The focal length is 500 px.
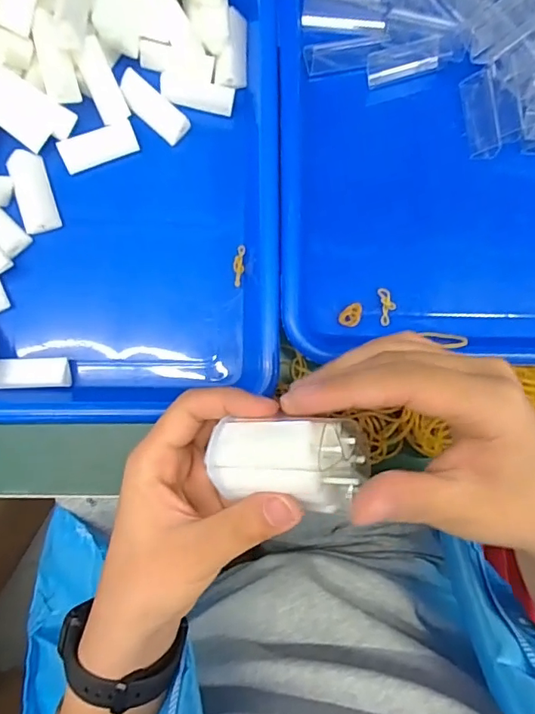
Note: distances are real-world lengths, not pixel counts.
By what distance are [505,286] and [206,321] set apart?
201 millimetres

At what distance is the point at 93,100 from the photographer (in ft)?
1.008

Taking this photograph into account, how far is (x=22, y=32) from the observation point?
283 mm

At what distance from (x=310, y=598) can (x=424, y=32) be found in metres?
0.400

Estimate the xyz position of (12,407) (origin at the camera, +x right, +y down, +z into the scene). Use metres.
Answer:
(-0.147, 0.029, 0.292)

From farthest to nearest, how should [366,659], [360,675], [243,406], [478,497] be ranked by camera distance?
[366,659], [360,675], [243,406], [478,497]

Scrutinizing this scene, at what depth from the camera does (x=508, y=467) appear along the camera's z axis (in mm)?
195

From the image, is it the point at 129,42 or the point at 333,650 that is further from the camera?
the point at 333,650

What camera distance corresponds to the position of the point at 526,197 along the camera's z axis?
350mm

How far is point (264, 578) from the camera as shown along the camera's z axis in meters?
0.396

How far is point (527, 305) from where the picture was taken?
1.111 feet

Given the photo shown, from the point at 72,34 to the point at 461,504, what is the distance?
0.983 ft

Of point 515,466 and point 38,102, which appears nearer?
point 515,466

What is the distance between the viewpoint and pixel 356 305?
0.323 m

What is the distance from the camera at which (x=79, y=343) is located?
1.007ft

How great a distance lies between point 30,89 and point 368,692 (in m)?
0.394

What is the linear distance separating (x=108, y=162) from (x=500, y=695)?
36.7 centimetres

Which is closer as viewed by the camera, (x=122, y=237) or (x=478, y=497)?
(x=478, y=497)

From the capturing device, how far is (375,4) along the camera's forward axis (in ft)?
1.100

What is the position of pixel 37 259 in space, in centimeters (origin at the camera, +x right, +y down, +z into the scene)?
(-13.9, -5.9, 30.5)

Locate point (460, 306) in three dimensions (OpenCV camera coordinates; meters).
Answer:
(0.128, -0.033, 0.335)

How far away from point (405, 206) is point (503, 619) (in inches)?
10.29

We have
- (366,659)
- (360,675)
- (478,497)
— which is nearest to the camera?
(478,497)
